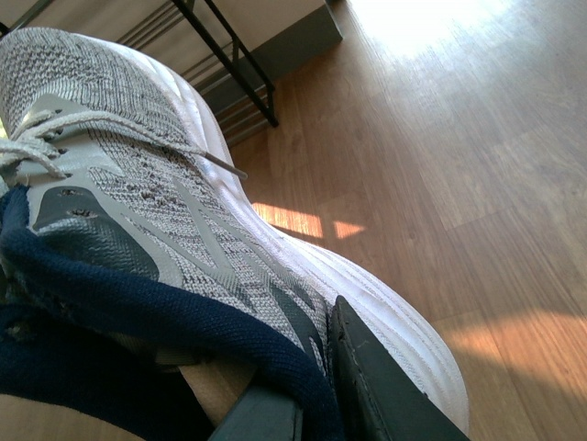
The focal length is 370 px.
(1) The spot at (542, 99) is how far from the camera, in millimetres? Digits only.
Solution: 625
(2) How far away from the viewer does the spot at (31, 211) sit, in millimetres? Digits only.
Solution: 79
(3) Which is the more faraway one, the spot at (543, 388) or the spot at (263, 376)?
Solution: spot at (543, 388)
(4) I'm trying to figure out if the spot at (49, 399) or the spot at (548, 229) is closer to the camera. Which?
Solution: spot at (49, 399)
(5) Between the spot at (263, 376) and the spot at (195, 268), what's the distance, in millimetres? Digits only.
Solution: 26
